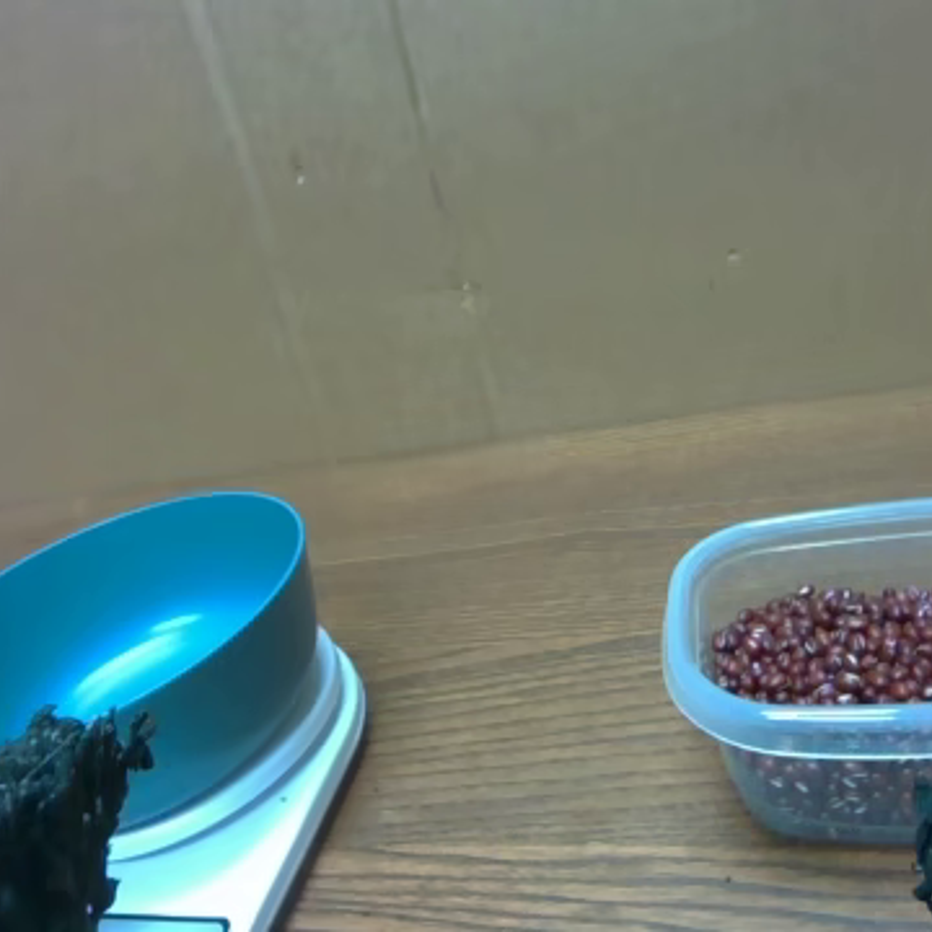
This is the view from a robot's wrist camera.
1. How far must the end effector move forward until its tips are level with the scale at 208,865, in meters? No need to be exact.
0.14 m.
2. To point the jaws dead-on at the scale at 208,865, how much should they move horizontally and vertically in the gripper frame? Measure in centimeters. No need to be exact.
12 cm to the left, 19 cm down.
